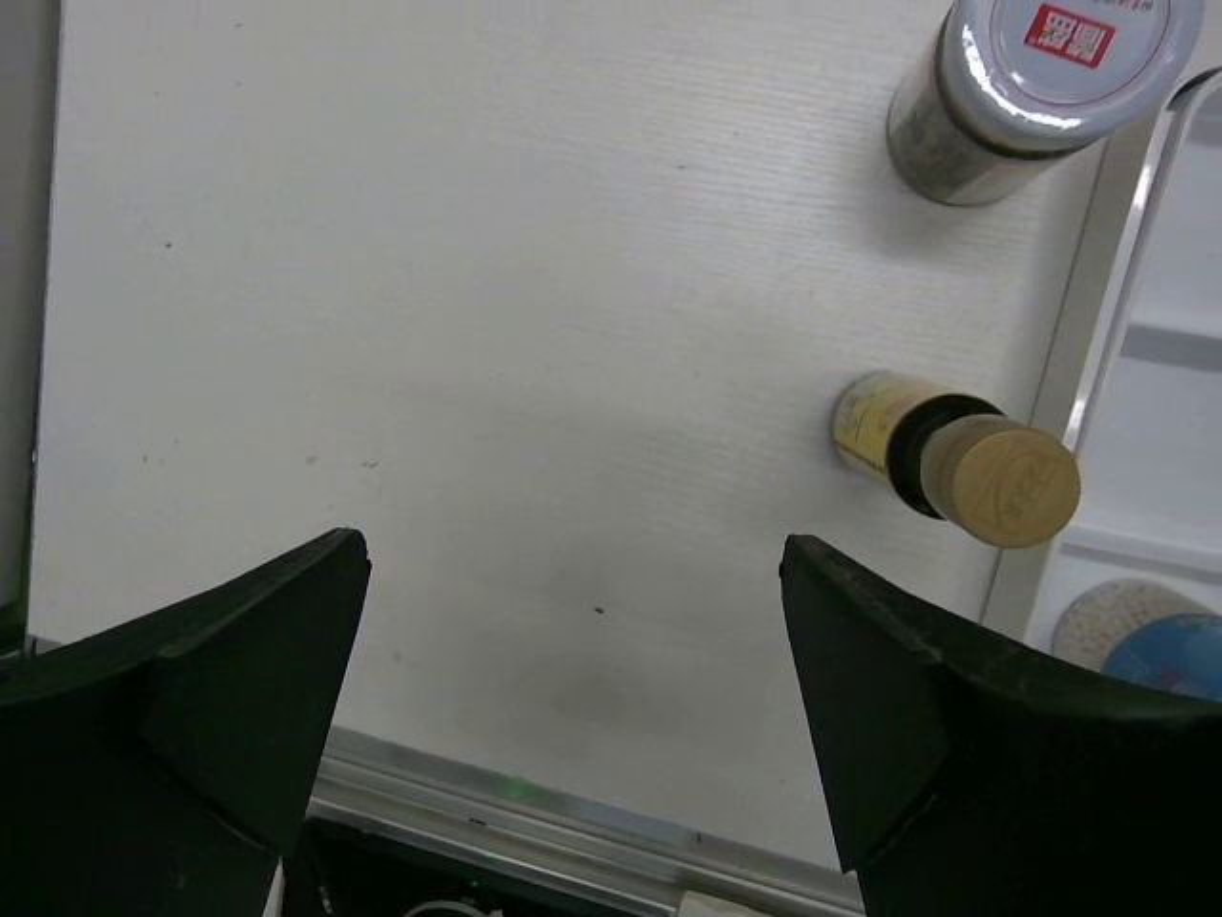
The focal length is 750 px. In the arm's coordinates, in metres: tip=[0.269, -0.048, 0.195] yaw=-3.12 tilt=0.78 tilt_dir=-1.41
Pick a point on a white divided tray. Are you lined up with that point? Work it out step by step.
White divided tray: at (1138, 415)
Where the gripper would land if lowered straight down: (645, 457)
Error right in the picture ≈ 0.194 m
Error up in the picture ≈ 0.020 m
Picture right, in the arm's axes = (cos(yaw), sin(yaw)) = (cos(-3.12), sin(-3.12)) = (-1.000, -0.022)
Picture up, in the arm's axes = (-sin(yaw), cos(yaw)) = (0.022, -1.000)
Move = error right × picture right + error up × picture up = 0.194 × (-1.000, -0.022) + 0.020 × (0.022, -1.000) = (-0.194, -0.024) m
Target = tip + move = (0.269, -0.048) + (-0.194, -0.024) = (0.075, -0.072) m
Distance to move = √((-0.194)² + (-0.024)²) = 0.195 m
Lined up (within 0.02 m)? 0.195 ≥ 0.02, so no
